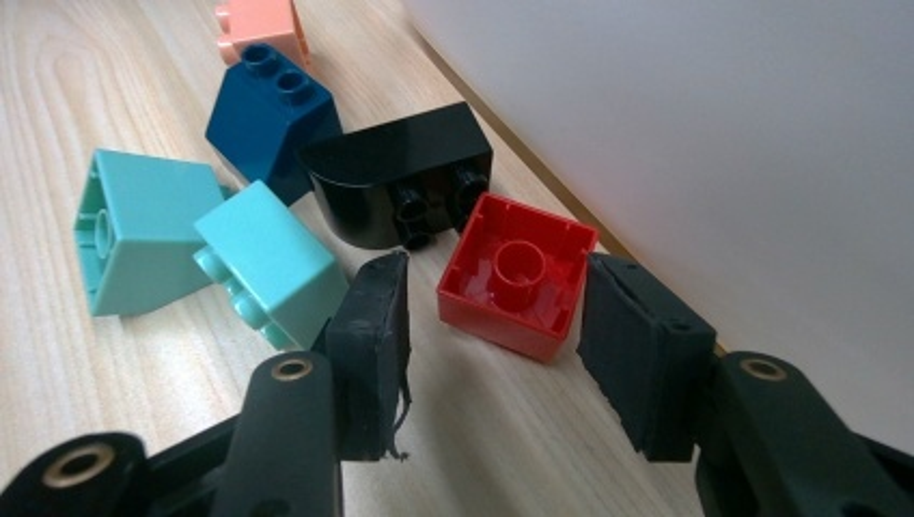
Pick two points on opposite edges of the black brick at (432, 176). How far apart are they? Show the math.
Actual size ≈ 4.7 cm
Edge pixels: (323, 208), (493, 159)
Apparent size = sqrt((493 - 323)^2 + (208 - 159)^2) = 177 px
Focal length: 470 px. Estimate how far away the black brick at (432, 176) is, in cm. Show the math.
Distance = focal length * actual size / apparent size = 470 * 4.7 / 177 = 12.5 cm
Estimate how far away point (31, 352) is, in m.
0.125
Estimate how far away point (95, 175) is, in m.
0.121
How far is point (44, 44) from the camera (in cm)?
18.4
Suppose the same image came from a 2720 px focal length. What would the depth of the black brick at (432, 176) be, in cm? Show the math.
Distance = focal length * actual size / apparent size = 2720 * 4.7 / 177 = 72.2 cm
